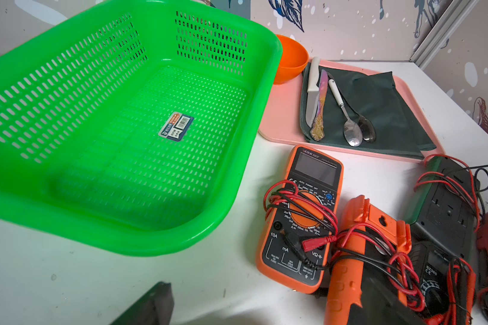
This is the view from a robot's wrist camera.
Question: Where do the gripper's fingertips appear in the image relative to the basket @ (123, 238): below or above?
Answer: Below

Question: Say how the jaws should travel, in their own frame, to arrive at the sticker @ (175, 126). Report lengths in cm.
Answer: Left 14 cm, then up 1 cm, then forward 25 cm

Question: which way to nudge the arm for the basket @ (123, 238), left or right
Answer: Left

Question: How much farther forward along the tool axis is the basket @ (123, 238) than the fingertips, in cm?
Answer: 5 cm

